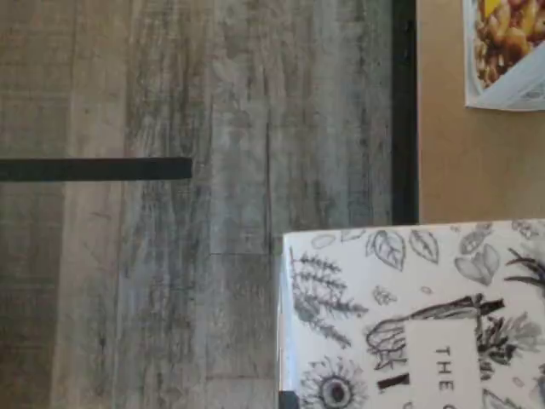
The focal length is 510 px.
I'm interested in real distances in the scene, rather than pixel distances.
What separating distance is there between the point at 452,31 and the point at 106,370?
36.4 centimetres

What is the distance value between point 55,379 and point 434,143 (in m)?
0.336

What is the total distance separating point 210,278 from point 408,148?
18.9 centimetres

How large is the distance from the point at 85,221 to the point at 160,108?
0.111 m

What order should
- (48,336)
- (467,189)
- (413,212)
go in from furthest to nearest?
1. (48,336)
2. (413,212)
3. (467,189)

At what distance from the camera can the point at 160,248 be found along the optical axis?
16.43 inches

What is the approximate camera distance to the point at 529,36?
27.6 cm

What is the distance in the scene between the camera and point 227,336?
41.0cm

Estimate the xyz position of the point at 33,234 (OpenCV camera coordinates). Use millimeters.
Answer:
(-198, 17, 416)

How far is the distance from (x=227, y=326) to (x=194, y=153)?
0.145 meters

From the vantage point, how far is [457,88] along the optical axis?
0.367 m

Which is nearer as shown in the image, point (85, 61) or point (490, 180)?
point (490, 180)

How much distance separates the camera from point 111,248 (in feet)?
1.366

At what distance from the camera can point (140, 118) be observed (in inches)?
17.01

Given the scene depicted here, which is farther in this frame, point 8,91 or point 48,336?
point 8,91

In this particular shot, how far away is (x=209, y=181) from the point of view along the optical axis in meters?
0.426

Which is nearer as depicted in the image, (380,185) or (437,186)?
(437,186)

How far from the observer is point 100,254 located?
0.415 m

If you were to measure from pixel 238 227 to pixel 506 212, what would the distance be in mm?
202

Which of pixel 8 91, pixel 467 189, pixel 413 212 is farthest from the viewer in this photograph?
pixel 8 91

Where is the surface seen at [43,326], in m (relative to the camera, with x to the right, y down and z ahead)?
(-0.185, 0.088, 0.406)

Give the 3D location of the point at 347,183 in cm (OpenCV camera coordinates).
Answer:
(5.7, -2.5, 43.1)

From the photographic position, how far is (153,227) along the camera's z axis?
1.376 ft
